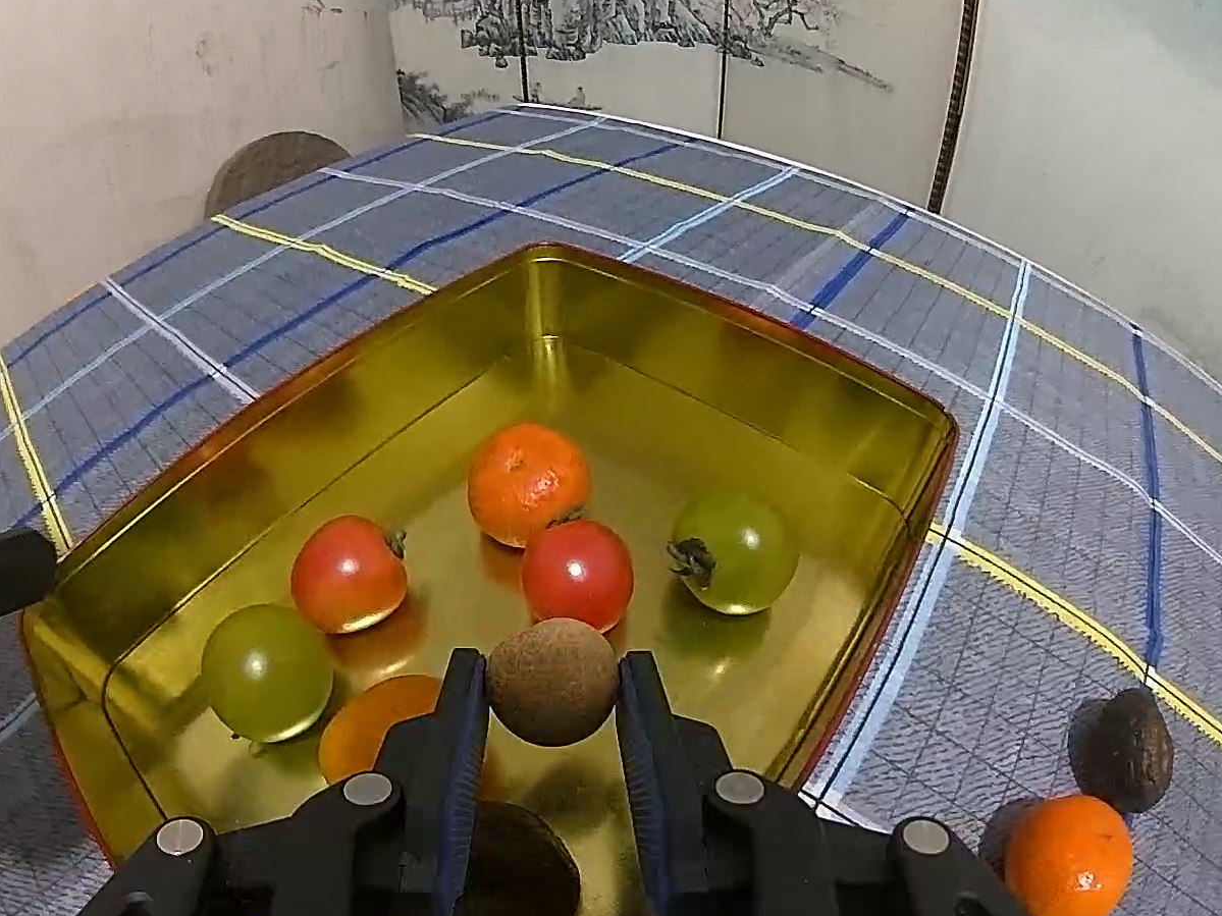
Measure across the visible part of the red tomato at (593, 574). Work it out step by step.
Actual size ≈ 3.0 cm
Edge pixels: (521, 562), (633, 581)
Size in the image = sqrt((633 - 521)^2 + (581 - 562)^2) = 114 px
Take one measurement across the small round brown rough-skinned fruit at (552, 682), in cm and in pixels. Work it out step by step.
Actual size ≈ 2.4 cm
Edge pixels: (552, 620), (552, 747)
Size in the image = 747 - 620 = 127 px
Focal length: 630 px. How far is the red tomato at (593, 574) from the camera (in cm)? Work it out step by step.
Depth = focal length * actual size / size in the image = 630 * 3.0 / 114 = 16.6 cm
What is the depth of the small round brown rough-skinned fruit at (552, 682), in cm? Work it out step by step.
Depth = focal length * actual size / size in the image = 630 * 2.4 / 127 = 11.9 cm
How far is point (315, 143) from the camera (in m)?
1.35
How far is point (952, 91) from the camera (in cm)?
51.1
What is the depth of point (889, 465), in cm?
19.2
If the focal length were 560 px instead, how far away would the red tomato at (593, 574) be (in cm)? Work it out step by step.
Depth = focal length * actual size / size in the image = 560 * 3.0 / 114 = 14.7 cm
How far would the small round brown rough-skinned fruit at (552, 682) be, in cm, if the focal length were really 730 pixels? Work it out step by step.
Depth = focal length * actual size / size in the image = 730 * 2.4 / 127 = 13.8 cm
